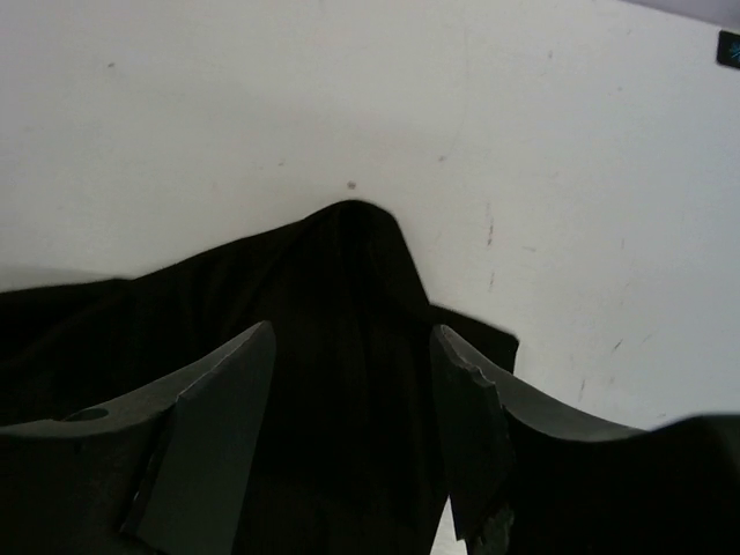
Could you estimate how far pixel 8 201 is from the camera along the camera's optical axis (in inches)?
12.99

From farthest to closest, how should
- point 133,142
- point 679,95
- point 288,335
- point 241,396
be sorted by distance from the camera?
point 679,95 > point 133,142 > point 288,335 > point 241,396

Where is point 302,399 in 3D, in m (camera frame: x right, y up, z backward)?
(-0.045, -0.076, -0.300)

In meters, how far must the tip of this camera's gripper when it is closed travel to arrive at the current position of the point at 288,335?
0.162

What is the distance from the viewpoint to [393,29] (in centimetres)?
36.7

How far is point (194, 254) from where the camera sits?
1.088ft

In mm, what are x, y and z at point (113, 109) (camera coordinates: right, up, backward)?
(-197, 135, -345)

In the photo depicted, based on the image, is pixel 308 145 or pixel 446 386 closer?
pixel 446 386

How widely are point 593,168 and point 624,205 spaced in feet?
0.125

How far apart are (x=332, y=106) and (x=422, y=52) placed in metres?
0.088

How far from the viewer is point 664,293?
1.138ft

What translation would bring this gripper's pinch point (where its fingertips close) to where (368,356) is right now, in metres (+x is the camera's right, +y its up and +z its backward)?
(0.005, -0.033, -0.159)

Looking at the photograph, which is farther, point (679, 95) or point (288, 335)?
point (679, 95)

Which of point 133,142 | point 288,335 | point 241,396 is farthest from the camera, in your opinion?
point 133,142

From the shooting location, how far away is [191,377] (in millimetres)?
98

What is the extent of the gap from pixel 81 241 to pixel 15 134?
9.9 centimetres

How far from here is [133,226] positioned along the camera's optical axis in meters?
0.332

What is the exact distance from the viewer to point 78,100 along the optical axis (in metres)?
0.344

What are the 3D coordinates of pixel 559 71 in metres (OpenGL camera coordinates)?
(0.156, 0.176, -0.370)

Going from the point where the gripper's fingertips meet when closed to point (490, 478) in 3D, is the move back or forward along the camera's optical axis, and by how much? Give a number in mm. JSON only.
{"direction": "back", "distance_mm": 70}

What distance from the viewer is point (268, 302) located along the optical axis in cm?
31.1

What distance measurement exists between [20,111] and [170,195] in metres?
0.133

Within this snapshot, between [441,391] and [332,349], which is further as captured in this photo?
[332,349]

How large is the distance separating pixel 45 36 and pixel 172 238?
194mm

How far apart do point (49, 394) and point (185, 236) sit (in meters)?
0.136

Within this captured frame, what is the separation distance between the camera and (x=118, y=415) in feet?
0.242

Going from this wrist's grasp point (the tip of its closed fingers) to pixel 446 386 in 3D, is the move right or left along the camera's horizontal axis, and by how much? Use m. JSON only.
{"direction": "right", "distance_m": 0.027}
